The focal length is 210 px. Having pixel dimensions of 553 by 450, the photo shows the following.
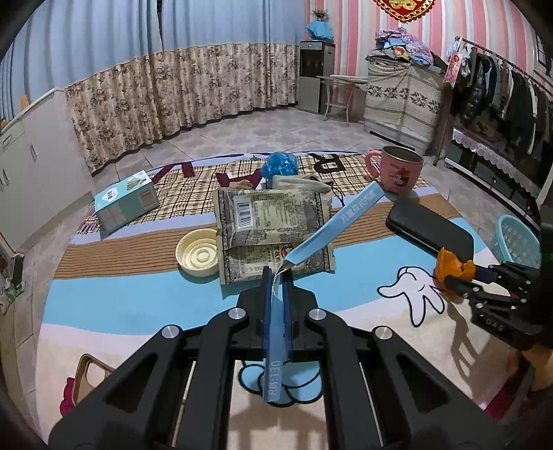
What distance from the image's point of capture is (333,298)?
201 mm

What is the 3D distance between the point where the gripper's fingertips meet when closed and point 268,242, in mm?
89

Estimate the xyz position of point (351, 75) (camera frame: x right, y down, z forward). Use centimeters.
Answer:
(97.2, -186.4, 218.8)

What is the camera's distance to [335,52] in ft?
6.954

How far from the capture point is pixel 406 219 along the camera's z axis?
266 mm

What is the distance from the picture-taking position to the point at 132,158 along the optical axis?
1685mm

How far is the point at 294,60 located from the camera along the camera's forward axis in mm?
2335

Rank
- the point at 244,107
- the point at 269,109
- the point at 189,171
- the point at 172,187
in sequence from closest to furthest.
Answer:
the point at 172,187
the point at 189,171
the point at 244,107
the point at 269,109

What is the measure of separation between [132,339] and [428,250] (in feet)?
1.237

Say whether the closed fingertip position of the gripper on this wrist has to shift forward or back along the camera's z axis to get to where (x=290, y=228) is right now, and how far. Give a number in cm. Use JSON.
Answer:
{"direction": "forward", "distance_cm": 9.6}

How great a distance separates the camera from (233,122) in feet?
7.399

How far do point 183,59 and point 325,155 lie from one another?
2.152m

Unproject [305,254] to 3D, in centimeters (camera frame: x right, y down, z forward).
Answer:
(1.4, 1.7, 10.4)

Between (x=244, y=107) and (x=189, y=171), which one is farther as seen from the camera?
(x=244, y=107)

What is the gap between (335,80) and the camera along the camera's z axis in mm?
2130

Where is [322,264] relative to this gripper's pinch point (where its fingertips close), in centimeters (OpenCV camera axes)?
(5.1, 1.3, 9.5)

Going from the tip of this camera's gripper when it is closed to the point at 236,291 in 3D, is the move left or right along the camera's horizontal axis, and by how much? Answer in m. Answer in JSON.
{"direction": "left", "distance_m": 0.041}

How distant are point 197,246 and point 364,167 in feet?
1.144

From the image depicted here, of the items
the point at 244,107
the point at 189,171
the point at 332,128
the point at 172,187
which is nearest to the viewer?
the point at 172,187

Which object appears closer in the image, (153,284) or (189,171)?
(153,284)

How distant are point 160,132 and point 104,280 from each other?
215.7cm

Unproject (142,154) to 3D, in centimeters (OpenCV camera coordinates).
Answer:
(-131.2, -64.4, 172.5)

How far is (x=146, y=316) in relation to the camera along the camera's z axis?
178 millimetres

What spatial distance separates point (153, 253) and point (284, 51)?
9.834 feet

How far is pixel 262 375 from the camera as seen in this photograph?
0.143 m

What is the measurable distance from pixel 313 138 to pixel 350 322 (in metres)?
1.856
